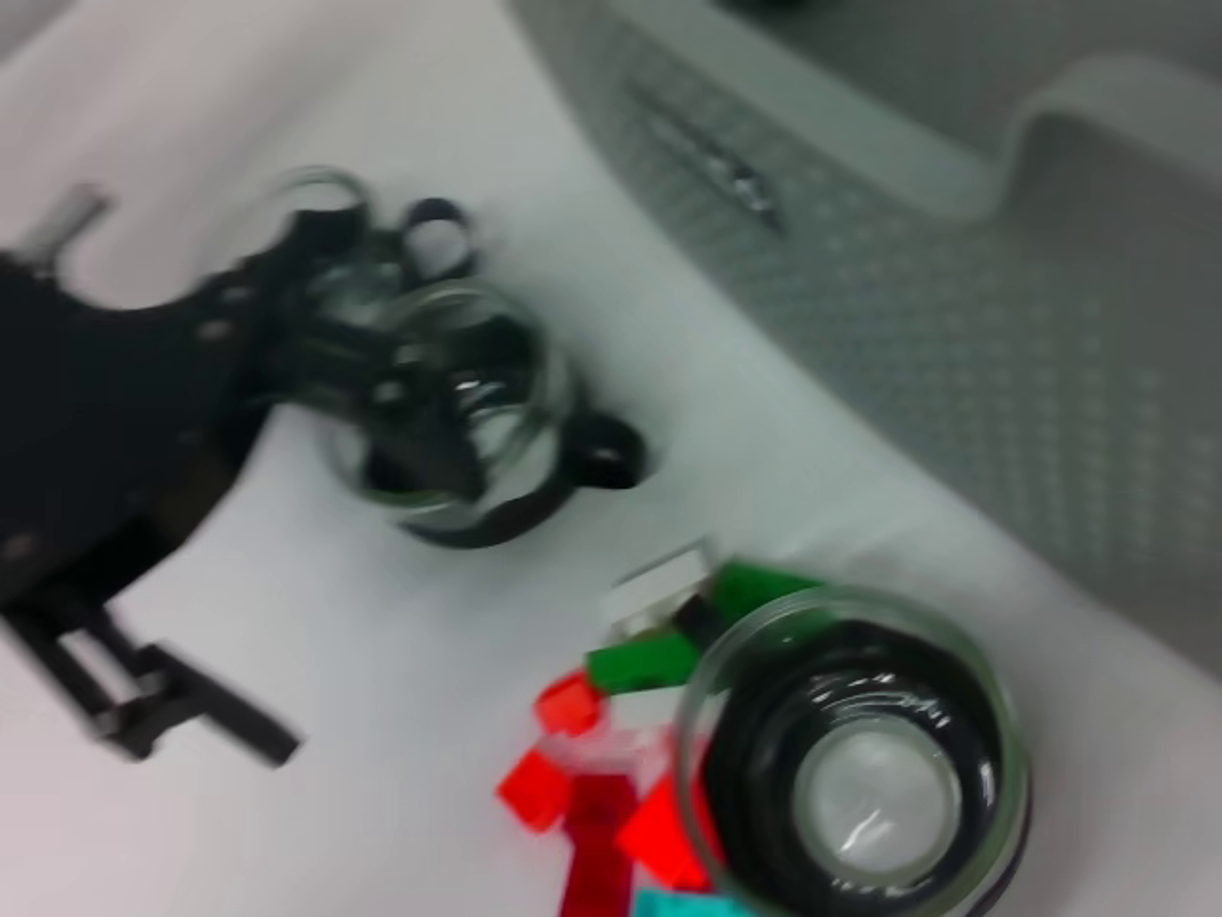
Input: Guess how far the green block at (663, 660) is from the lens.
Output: It's 307mm away.
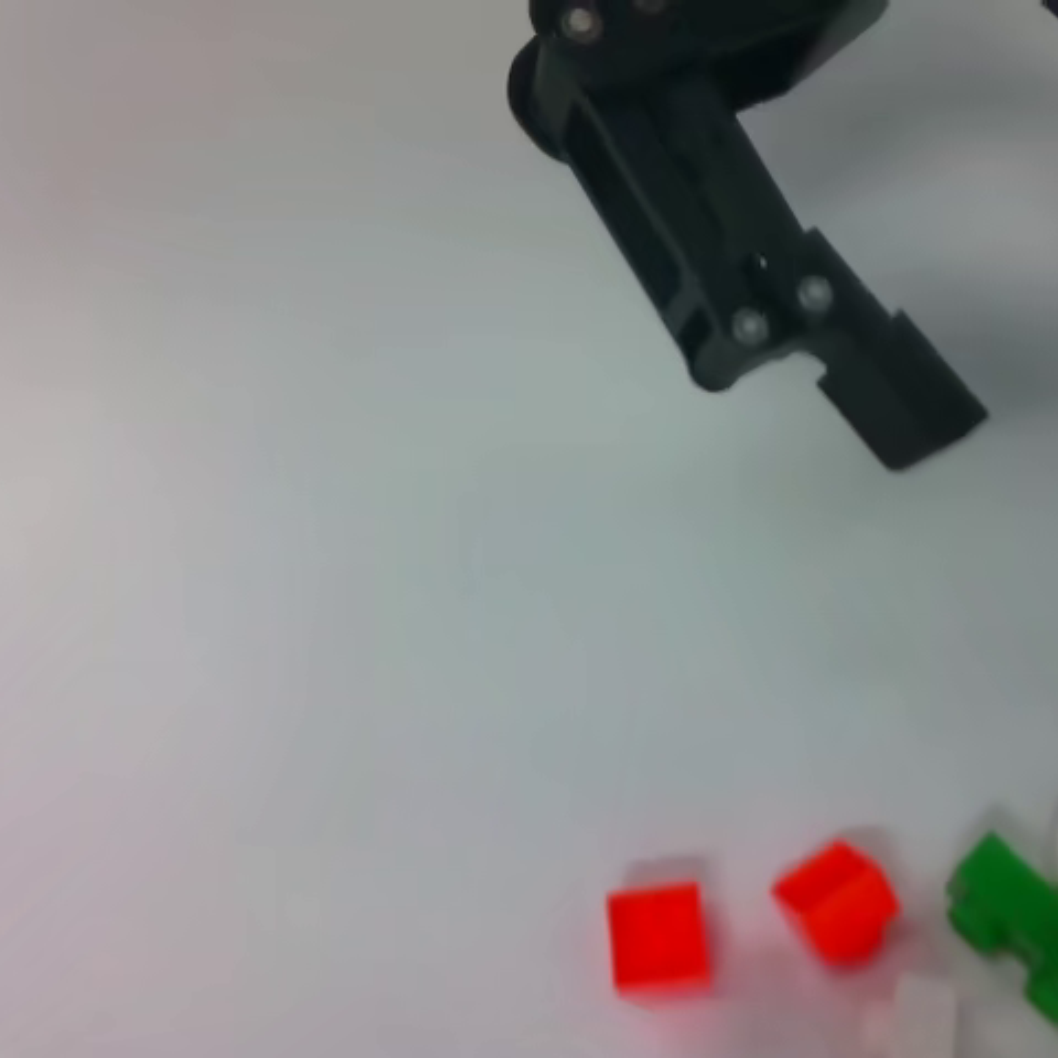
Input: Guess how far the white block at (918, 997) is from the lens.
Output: It's 213mm away.
